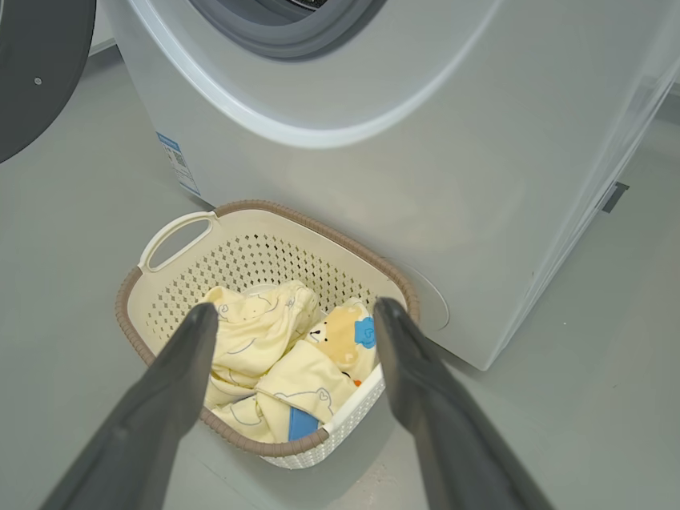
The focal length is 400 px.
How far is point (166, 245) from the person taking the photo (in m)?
0.637

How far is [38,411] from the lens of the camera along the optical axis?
46.4 cm

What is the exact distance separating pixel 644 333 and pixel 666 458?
0.150 meters

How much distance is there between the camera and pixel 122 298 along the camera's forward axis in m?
0.397

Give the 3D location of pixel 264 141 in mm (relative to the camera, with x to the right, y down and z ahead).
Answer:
(-85, -127, 440)

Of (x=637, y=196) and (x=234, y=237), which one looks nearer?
(x=234, y=237)

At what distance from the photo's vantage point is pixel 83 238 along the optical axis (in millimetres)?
675

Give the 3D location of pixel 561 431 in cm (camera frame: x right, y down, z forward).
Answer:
(23.3, 18.8, 44.5)

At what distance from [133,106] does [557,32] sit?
104.1 centimetres

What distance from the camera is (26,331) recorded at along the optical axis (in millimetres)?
547

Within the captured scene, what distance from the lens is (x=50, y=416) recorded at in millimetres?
461

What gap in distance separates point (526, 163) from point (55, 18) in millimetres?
476

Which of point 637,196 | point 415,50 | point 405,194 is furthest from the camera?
point 637,196

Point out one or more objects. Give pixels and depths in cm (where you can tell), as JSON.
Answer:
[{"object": "cream basket", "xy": [185, 238]}, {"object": "white washing machine", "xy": [465, 134], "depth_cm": 28.0}]

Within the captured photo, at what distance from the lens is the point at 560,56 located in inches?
8.52

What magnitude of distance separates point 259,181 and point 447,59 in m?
0.299

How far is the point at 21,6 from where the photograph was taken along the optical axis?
0.358 m

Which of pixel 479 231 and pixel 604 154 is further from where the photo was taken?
pixel 479 231
